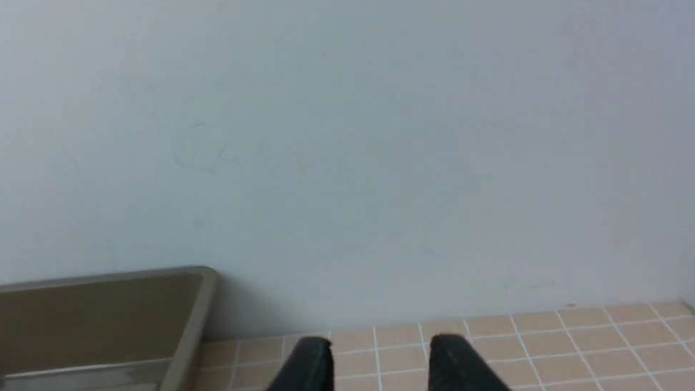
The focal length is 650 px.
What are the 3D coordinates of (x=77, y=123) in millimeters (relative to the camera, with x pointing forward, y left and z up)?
(625, 256, 68)

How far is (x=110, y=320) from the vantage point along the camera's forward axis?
67.2 centimetres

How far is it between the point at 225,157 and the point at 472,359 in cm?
55.5

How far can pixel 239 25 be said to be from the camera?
1.925ft

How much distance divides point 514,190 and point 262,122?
25.5cm

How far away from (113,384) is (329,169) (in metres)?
0.305

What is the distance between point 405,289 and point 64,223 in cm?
35.6

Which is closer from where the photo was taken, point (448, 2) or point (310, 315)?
point (448, 2)

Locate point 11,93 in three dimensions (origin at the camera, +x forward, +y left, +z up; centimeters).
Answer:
(61.5, 31.1, 9.4)

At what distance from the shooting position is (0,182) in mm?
650

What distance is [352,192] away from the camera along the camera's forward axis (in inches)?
25.49

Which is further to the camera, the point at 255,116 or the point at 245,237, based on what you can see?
the point at 245,237

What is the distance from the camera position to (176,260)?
681mm

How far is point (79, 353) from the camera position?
26.86 inches

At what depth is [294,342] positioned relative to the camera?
2.264 feet

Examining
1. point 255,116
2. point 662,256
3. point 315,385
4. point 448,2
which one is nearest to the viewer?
point 315,385

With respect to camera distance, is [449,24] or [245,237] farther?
[245,237]

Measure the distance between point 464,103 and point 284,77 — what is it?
16.9cm

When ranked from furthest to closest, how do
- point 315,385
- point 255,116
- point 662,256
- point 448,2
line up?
point 662,256
point 255,116
point 448,2
point 315,385

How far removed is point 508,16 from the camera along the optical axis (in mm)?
579

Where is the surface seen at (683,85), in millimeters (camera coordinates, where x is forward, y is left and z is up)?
(599, -308, 101)

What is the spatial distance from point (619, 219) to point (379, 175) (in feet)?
0.809

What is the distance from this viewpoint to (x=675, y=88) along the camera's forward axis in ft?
1.971
